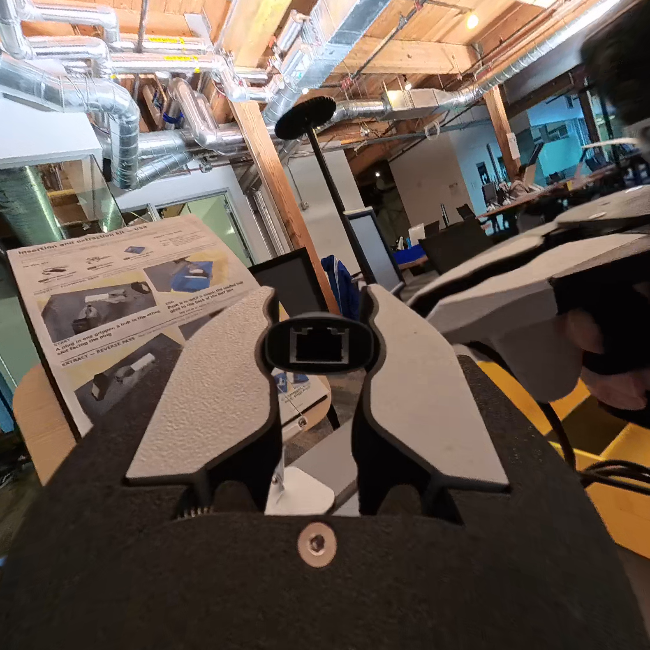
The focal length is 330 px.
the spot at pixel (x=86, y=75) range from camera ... 2.22m.
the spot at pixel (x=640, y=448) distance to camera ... 0.39m.
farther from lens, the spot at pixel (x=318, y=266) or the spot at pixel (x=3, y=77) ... The spot at pixel (x=318, y=266).
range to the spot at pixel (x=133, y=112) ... 2.36m.
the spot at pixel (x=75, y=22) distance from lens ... 1.99m.
